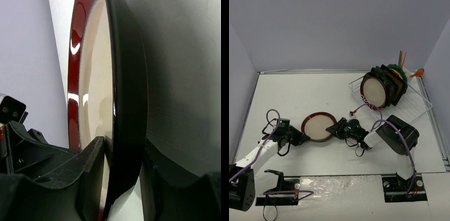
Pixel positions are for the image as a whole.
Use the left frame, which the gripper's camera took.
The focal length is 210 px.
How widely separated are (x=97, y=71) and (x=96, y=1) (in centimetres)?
6.4

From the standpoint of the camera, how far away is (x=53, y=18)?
0.568 metres

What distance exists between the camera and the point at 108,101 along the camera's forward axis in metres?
0.183

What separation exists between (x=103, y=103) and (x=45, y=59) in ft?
1.530

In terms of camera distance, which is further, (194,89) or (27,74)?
(27,74)

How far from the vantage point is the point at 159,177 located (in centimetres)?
7.4

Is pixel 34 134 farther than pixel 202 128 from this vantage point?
Yes

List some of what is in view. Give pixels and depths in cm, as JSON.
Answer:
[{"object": "plate", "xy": [129, 65], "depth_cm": 9.7}]

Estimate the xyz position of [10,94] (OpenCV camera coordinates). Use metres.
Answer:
(-0.278, -0.044, 0.589)

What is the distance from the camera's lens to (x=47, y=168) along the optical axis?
24.5 cm

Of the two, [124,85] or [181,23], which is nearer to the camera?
[124,85]

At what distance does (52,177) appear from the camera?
2.93 inches

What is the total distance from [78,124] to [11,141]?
3.51 inches

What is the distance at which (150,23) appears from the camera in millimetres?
145

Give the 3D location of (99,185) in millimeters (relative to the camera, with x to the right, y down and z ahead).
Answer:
(-5, 40, 110)

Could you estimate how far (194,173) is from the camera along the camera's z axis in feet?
0.420

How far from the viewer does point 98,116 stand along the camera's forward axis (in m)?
0.215

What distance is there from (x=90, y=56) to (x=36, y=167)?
0.145 metres
